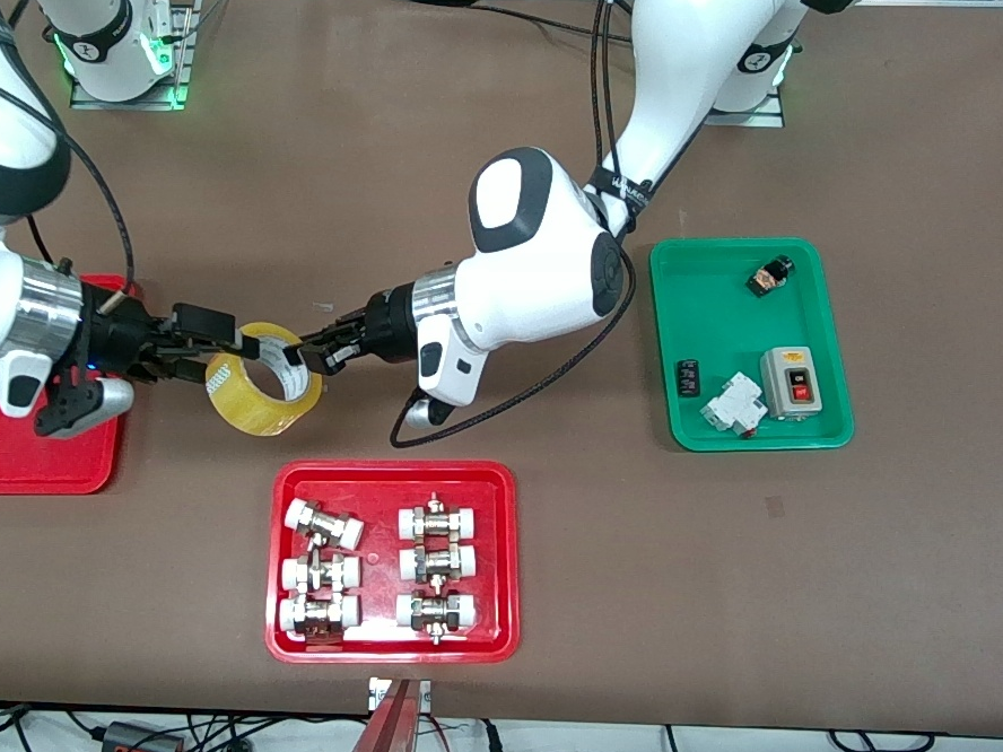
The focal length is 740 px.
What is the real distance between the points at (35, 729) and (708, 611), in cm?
90.4
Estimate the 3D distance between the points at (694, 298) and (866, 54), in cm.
59.4
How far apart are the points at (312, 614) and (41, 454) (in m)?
0.467
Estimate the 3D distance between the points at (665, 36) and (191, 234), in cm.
80.8
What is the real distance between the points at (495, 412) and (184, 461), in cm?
45.8
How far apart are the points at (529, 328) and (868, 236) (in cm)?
85.8
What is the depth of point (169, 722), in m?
0.964
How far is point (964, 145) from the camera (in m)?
1.242
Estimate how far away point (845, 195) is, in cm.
120.4
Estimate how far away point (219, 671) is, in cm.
97.4
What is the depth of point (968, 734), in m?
0.953
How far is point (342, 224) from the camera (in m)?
1.196
